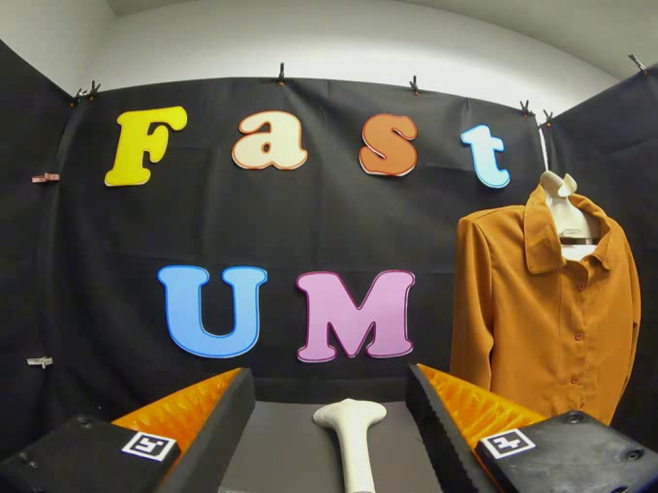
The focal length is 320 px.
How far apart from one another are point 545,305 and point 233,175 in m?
0.910

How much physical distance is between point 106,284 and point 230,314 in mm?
430

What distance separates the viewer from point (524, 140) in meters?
1.135

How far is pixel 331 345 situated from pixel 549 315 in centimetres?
64.0

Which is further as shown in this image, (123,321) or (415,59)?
(415,59)

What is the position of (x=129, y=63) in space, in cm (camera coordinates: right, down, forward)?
(-96.4, -99.1, 103.6)

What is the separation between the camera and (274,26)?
1161 millimetres

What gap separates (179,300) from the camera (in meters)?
0.859

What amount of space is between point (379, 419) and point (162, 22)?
6.846 feet

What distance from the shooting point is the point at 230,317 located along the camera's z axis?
87.8cm

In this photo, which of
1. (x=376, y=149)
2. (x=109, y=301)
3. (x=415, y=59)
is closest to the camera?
(x=109, y=301)

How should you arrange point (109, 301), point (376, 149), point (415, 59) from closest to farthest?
1. point (109, 301)
2. point (376, 149)
3. point (415, 59)

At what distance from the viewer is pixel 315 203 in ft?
3.180

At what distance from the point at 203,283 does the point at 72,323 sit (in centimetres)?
53.2

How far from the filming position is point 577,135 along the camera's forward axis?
3.219 feet

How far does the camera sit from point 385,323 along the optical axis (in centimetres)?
93.5

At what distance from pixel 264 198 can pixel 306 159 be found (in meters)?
0.202

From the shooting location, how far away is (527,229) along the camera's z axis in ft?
1.443

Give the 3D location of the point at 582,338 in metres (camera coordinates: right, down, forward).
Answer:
(0.445, 0.191, 0.402)

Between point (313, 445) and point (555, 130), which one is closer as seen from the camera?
point (313, 445)

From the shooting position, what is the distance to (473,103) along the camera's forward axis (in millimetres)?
1138

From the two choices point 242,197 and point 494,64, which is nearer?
point 242,197

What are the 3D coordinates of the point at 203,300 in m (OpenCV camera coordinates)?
(-0.371, 0.185, 0.872)
